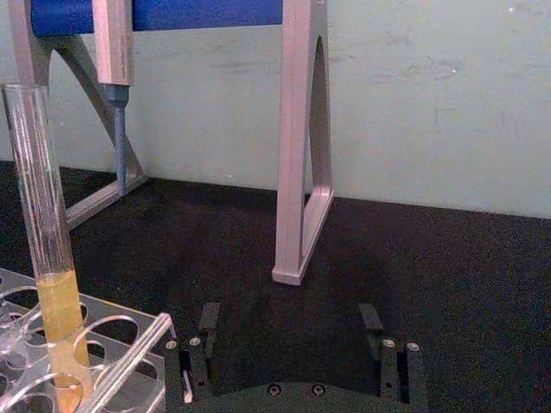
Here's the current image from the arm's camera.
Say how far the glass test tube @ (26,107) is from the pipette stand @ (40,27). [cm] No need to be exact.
About 24 centimeters
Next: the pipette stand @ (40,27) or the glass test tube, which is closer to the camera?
The glass test tube
